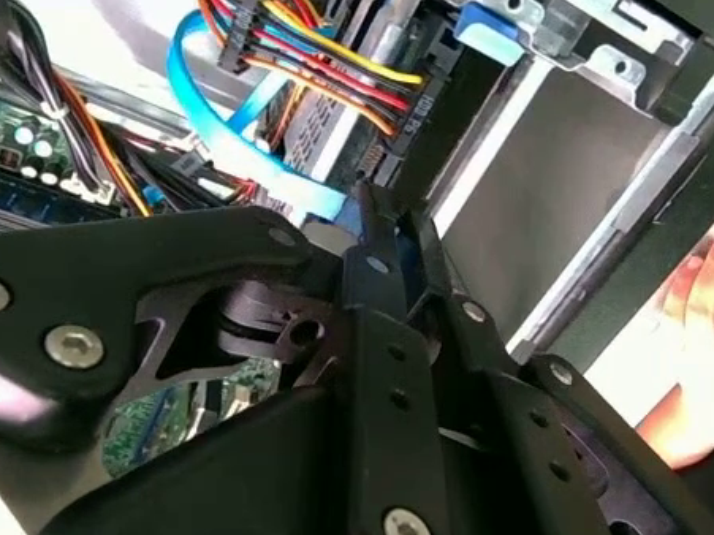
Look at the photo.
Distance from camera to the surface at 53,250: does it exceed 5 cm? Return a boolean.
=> True
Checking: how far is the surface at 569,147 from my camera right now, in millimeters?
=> I'd estimate 241 mm.
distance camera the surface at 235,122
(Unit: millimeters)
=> Roughly 267 mm.
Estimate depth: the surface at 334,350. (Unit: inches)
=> The camera is 3.9 in from the surface at 334,350.
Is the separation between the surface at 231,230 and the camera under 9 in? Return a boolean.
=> True
